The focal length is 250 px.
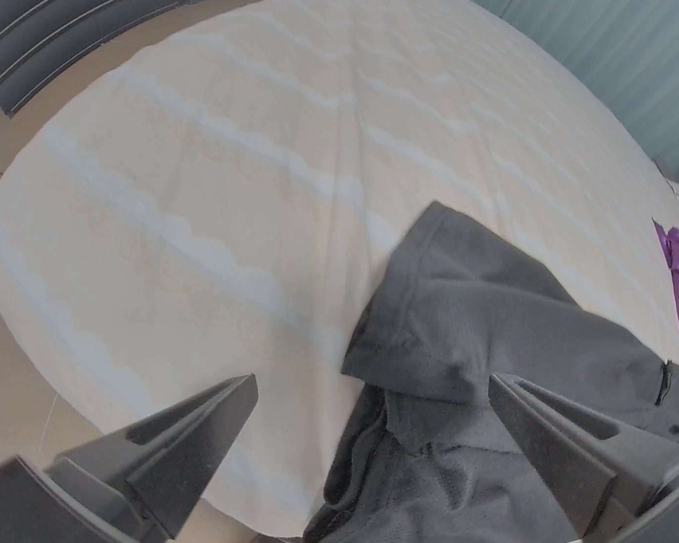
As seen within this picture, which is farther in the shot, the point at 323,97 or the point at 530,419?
the point at 323,97

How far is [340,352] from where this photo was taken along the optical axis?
12.3 centimetres

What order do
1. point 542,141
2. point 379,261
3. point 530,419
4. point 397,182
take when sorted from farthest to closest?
1. point 542,141
2. point 397,182
3. point 379,261
4. point 530,419

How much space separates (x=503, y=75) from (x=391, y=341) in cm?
48.1

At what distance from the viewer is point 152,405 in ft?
0.320

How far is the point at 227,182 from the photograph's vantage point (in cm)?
14.0

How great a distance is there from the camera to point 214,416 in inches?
2.85

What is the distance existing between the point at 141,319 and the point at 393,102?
246mm

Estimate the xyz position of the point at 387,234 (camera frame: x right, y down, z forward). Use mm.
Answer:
(28, -22, 151)

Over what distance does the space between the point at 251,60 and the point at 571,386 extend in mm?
372

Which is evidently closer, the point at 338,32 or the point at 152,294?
the point at 152,294

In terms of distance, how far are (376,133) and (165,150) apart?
0.150 metres

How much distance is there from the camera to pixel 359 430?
11.1cm

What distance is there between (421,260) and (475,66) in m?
0.378

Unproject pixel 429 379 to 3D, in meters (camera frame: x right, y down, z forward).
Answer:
(0.043, 0.053, 0.115)

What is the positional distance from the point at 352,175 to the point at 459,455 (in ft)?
0.573

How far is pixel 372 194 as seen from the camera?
15.9 centimetres

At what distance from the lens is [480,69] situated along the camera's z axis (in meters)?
0.287

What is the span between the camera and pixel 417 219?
0.514 ft

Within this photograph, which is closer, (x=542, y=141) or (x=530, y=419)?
(x=530, y=419)

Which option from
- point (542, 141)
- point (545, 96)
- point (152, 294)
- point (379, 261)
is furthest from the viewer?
point (545, 96)

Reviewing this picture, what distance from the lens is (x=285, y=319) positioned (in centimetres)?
12.3

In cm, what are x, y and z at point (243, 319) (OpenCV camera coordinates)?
(-4.6, 2.3, 11.9)
